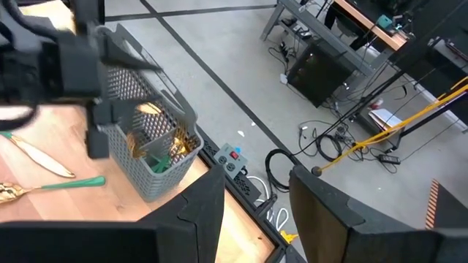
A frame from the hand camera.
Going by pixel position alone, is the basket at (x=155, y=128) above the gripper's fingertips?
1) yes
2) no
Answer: 1
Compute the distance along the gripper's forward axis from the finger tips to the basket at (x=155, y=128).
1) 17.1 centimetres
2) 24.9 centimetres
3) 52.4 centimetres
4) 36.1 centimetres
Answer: 4
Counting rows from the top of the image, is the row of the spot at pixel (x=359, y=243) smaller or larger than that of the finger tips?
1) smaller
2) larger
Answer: 2
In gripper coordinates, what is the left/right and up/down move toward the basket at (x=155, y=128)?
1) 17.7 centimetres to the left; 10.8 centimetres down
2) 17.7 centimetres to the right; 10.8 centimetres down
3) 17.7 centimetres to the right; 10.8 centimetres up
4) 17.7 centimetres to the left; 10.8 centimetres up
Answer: 1
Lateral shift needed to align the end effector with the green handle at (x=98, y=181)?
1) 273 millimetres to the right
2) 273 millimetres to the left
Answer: 2
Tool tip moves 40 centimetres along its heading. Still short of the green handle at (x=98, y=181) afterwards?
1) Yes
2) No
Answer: 2
